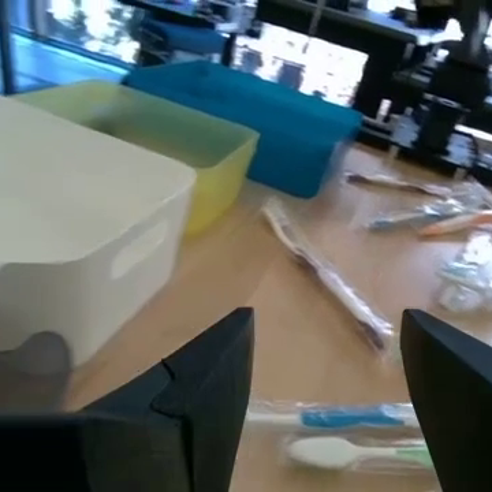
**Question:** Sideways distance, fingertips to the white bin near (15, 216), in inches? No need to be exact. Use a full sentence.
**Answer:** The sideways correction needed to align the end effector with the white bin near (15, 216) is 9 in left.

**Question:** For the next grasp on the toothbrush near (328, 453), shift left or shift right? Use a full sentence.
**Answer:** Relative to my fingers, the toothbrush near (328, 453) is on my right.

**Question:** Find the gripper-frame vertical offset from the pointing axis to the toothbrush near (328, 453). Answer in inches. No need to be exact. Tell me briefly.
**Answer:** Shift 5 in down.

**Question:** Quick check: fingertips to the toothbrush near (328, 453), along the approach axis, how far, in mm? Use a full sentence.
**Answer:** The along-axis distance from the fingertips to the toothbrush near (328, 453) works out to 76 mm.

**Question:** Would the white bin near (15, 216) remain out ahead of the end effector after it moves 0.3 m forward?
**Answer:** No

